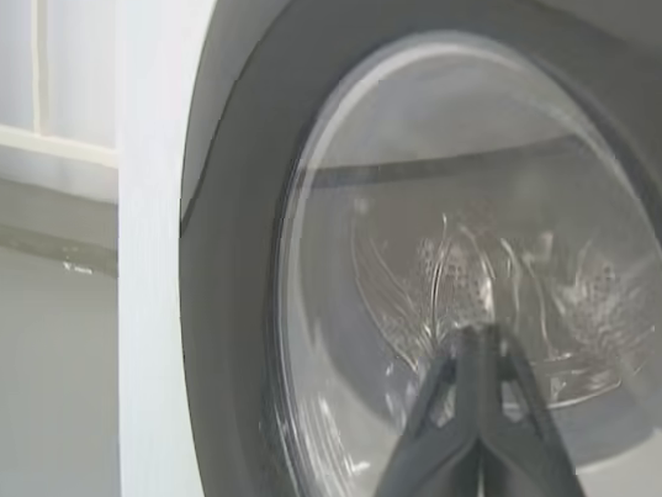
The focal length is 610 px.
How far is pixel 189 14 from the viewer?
0.42m

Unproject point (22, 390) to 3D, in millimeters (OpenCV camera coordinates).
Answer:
(-440, 207, 1033)

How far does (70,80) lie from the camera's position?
136.8 centimetres

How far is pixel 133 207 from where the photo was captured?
486mm

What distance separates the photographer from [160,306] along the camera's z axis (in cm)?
49.7

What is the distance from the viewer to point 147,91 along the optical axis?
1.477ft

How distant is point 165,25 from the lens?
426mm

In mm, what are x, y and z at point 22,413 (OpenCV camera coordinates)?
(-420, 231, 986)

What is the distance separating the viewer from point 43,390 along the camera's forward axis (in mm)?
1035

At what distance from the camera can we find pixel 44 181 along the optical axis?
5.071 ft

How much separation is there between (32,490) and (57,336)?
36.6 cm

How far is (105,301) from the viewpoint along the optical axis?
129.2cm

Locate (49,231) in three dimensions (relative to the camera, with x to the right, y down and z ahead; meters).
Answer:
(-0.540, -0.036, 1.376)
